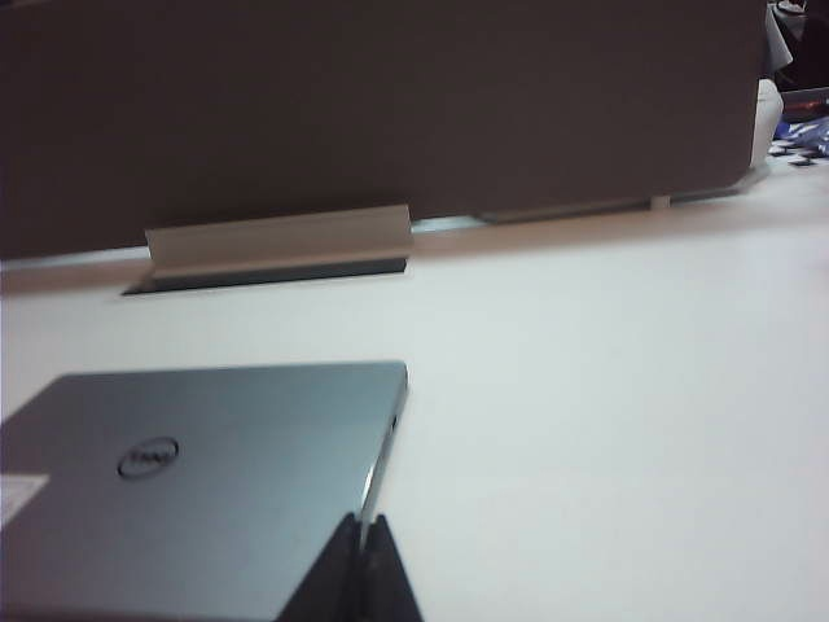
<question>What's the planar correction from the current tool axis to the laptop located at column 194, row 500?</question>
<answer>Move 13.5 centimeters to the left and 21.0 centimeters down.</answer>
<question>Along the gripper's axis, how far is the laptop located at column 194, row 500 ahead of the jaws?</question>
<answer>Estimated 18.4 centimeters.</answer>
